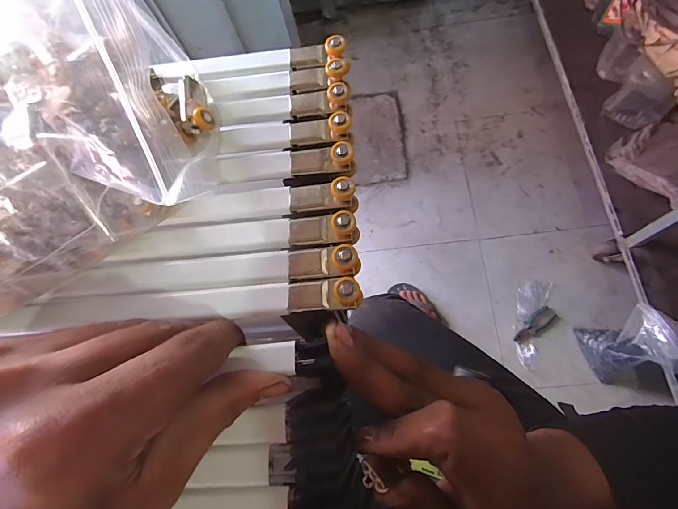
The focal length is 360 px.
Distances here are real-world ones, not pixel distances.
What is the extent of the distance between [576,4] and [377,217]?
1012 mm

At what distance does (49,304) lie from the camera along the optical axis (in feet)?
0.644

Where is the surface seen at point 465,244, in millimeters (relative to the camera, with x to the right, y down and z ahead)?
(446, -34, 1223)

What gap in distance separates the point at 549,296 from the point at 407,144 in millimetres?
761

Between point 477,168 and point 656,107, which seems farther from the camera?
point 477,168

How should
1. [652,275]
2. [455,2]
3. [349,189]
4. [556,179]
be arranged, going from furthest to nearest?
[455,2] > [556,179] > [652,275] > [349,189]

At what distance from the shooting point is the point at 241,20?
4.513ft

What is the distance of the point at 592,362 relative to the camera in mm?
1000

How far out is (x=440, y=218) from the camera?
4.150 ft

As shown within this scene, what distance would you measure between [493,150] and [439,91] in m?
0.332

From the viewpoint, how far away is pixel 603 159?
1.047 meters

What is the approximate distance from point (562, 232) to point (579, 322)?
0.305 metres

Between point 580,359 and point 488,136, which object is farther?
point 488,136

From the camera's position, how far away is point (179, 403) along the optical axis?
5.28 inches

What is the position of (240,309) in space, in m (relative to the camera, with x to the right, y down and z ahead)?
(-0.048, 0.027, 0.181)

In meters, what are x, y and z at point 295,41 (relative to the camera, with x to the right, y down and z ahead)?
(-0.171, -0.870, 1.500)

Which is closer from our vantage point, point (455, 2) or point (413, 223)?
point (413, 223)

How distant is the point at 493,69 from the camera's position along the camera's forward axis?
1.371 metres

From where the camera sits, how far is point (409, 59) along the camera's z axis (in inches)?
59.23

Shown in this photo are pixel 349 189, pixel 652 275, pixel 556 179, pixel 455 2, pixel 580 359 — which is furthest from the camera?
pixel 455 2

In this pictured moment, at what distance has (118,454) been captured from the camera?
11.2 centimetres

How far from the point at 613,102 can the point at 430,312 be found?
854 millimetres

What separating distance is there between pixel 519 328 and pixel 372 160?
31.36 inches
